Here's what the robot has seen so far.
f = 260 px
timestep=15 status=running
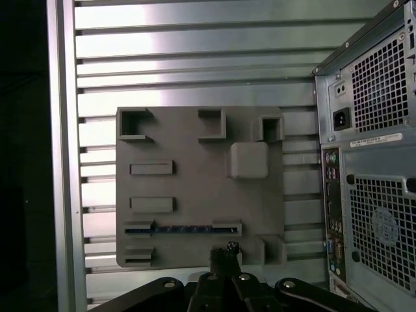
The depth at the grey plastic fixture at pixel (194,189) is 334 mm.
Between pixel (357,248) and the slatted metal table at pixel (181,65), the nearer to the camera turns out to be pixel (357,248).
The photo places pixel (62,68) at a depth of 342 mm.
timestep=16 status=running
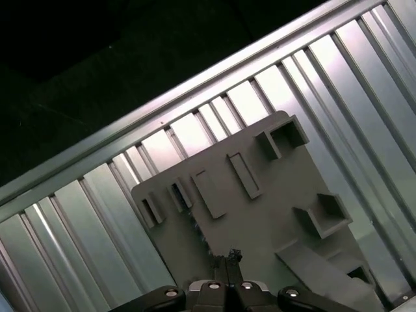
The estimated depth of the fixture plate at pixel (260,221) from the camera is 297 mm.
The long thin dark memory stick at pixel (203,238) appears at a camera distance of 295 mm.
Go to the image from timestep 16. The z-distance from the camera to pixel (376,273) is 304 mm.
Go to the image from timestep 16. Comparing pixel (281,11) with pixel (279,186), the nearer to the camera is pixel (279,186).
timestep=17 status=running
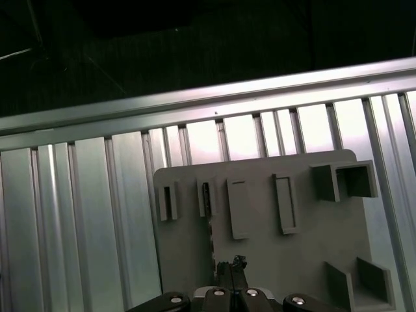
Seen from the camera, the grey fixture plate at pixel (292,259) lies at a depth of 252 mm.
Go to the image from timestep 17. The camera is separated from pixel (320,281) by 249 mm.
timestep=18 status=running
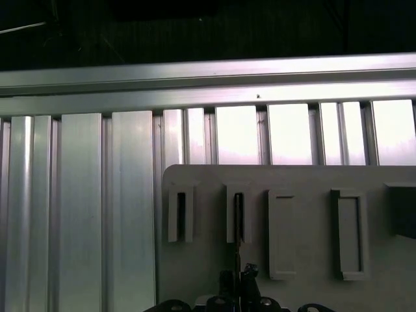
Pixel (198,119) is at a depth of 193 mm.
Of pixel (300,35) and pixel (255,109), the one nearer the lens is pixel (255,109).
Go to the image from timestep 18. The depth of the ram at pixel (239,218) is 164 mm.
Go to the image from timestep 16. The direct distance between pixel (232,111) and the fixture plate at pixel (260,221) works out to 135 mm.
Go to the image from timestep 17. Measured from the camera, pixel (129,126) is 269 mm away.
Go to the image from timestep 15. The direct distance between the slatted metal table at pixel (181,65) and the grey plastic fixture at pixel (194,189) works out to 166 mm.
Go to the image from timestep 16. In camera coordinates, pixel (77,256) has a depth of 296 mm.
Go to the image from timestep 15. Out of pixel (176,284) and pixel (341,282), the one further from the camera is pixel (341,282).
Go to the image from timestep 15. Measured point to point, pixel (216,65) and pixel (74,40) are 195 mm apart.
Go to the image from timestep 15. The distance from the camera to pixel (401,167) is 200 mm.
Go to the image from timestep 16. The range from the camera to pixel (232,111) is 312 mm.
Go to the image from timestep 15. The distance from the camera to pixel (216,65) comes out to 347 mm.
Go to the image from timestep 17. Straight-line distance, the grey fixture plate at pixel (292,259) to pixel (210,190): 108 mm.
